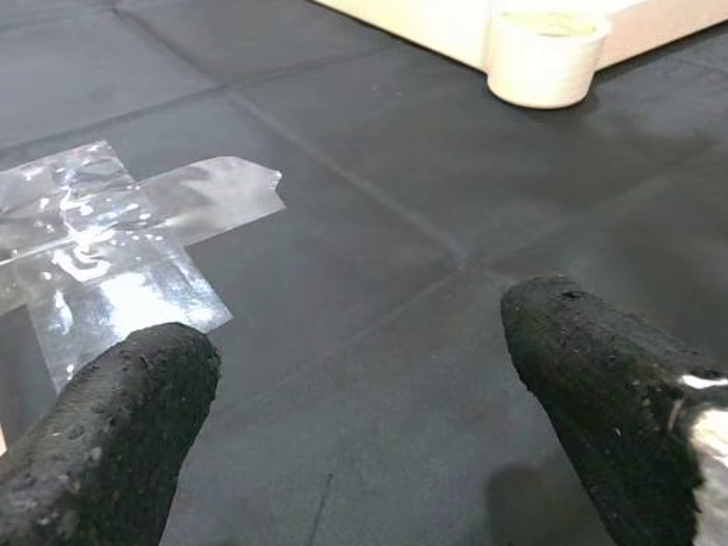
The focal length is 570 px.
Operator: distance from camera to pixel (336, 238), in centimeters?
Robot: That's 22.9 centimeters.
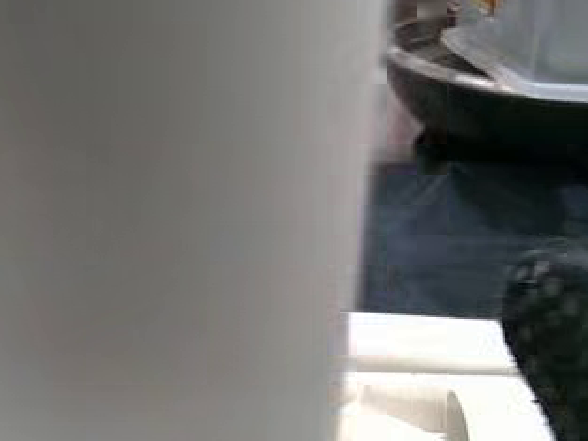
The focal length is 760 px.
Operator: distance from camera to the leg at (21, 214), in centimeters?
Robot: That's 5.1 centimeters.
